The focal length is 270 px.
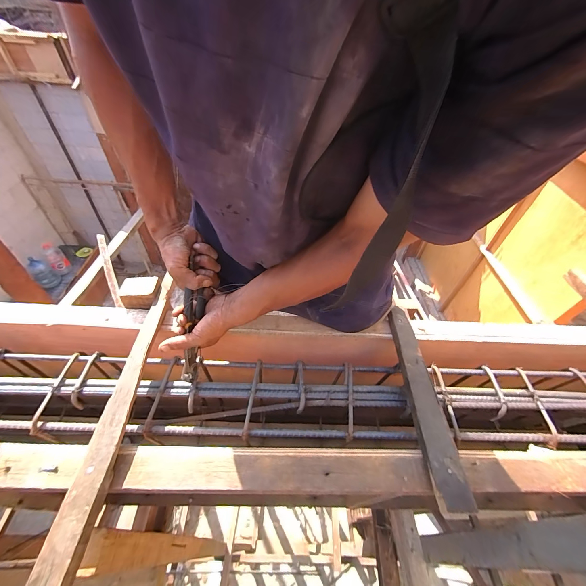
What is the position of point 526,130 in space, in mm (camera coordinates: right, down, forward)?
(117, -81, 134)

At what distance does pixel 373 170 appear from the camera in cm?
21.1

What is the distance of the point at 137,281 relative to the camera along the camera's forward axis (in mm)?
542

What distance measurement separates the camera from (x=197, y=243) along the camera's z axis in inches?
17.95

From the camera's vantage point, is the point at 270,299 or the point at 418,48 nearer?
the point at 418,48

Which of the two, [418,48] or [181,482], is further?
[181,482]

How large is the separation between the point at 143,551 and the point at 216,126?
0.72 m

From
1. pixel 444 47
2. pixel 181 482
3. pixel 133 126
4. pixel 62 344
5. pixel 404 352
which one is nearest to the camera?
pixel 444 47

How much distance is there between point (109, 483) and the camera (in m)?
0.37

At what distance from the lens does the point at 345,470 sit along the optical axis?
399mm

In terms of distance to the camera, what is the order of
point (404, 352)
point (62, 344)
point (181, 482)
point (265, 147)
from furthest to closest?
point (62, 344) > point (404, 352) > point (181, 482) > point (265, 147)

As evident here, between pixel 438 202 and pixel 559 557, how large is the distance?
48.2 centimetres

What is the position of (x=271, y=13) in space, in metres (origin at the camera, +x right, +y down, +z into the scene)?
(-0.011, -0.137, 0.131)

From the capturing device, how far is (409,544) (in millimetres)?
629

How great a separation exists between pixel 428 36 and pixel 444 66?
1.5cm

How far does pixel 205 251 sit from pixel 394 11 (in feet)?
1.28

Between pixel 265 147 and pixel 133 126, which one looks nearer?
pixel 265 147

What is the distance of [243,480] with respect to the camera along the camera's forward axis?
1.263ft

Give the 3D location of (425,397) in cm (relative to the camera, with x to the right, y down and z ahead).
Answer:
(21.9, 17.3, 44.5)

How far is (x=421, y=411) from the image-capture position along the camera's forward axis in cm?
43.1

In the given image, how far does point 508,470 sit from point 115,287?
2796 mm

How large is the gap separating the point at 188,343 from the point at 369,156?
0.38 meters

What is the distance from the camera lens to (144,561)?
0.52 metres
